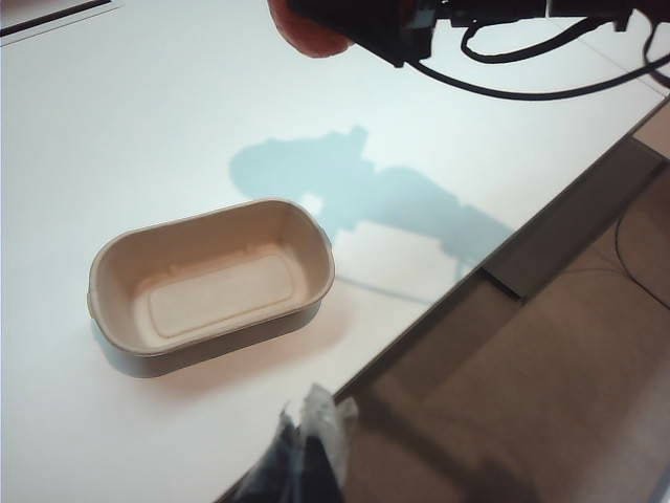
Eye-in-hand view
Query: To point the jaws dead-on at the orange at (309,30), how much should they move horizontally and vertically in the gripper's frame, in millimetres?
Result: 17 millimetres left, 54 millimetres up
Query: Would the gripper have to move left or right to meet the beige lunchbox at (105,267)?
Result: left
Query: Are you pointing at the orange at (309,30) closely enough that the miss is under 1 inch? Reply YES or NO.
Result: NO
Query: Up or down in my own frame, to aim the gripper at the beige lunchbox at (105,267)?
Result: down
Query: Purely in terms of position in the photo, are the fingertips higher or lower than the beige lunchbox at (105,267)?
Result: lower
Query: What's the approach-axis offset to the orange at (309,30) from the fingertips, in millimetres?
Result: approx. 288 millimetres
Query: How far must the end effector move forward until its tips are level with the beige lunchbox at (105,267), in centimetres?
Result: approx. 26.2 centimetres
